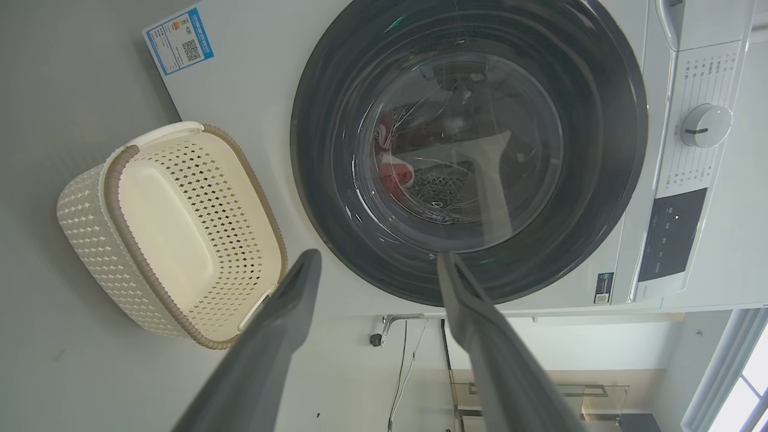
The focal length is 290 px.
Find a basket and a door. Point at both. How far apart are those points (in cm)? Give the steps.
Basket: pixel (84, 221), depth ≈ 24.4 cm
Door: pixel (600, 120), depth ≈ 33.5 cm
Difference in the image plane ≈ 53.1 cm
Depth difference = 33.5 − 24.4 = 9.1 cm
Distance = √(difference in the image plane² + depth difference²) = √(53.1² + 9.1²) = 53.9 cm
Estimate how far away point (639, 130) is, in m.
0.319
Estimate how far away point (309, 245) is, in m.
0.506
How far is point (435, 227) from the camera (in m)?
0.475
